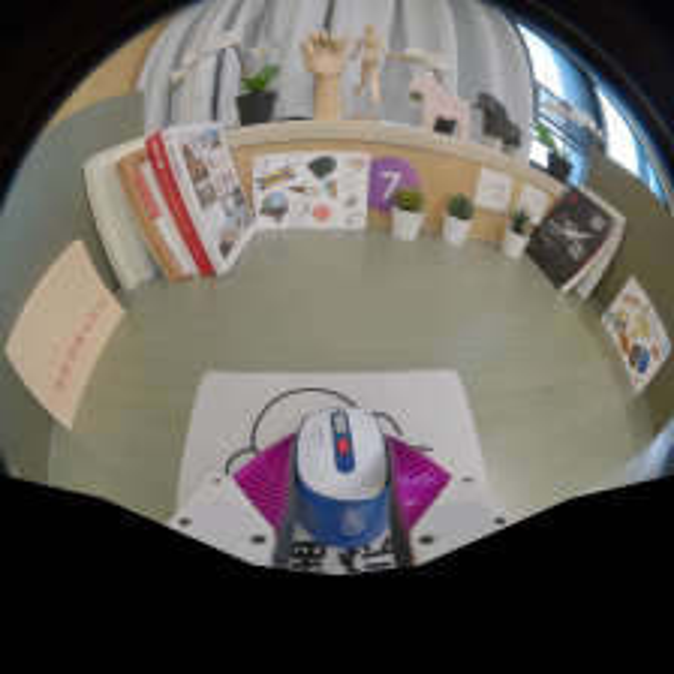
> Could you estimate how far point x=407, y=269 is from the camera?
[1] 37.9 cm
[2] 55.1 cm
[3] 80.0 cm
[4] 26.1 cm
1
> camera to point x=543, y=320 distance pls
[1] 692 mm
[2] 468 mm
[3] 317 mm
3
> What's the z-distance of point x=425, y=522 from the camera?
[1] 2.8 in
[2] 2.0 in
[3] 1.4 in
1
